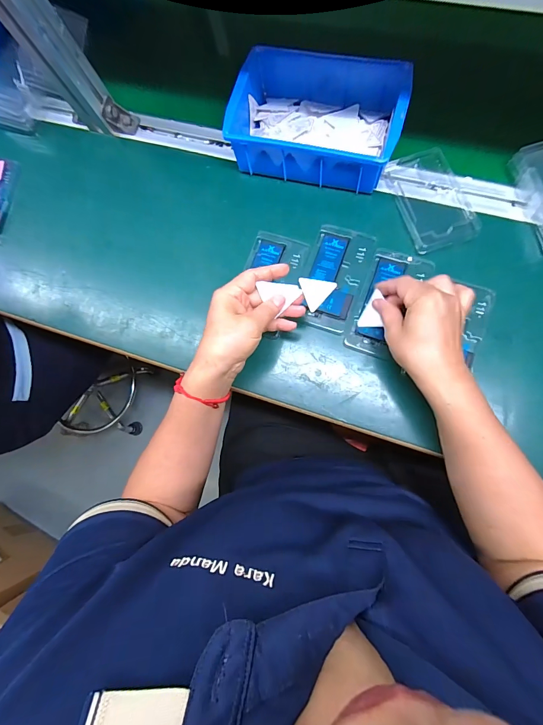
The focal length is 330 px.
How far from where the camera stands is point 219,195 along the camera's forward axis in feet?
1.49

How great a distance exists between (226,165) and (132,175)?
14.3 centimetres

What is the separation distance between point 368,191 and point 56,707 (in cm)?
50.8

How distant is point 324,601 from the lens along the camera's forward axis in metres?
0.18

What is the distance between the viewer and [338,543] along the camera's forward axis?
0.25 m

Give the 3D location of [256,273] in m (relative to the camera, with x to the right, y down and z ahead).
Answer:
(-0.015, -0.094, 0.349)

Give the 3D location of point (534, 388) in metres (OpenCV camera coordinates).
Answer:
(0.300, 0.030, 0.376)

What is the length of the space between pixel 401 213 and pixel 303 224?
12.0 cm

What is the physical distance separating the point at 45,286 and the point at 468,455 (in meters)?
0.56

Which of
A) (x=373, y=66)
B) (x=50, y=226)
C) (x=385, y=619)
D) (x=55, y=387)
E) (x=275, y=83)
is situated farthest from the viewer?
(x=55, y=387)

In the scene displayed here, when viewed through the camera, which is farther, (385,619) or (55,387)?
(55,387)

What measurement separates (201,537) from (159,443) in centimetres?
14.0

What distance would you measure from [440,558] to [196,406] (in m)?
0.25

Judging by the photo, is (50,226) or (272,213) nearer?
(272,213)

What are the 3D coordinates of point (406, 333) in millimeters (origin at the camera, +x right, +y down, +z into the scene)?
(132, -28, 321)

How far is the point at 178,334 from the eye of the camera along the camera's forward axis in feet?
1.43

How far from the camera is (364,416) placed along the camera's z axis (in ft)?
1.29

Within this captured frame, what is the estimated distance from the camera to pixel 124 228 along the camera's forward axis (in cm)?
47.0

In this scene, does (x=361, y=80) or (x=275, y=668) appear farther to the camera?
(x=361, y=80)

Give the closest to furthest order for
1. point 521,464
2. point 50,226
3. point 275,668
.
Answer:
point 275,668 < point 521,464 < point 50,226

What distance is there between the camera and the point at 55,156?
1.626 feet

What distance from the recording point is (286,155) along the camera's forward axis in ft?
1.30

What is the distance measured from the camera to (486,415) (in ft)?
1.02
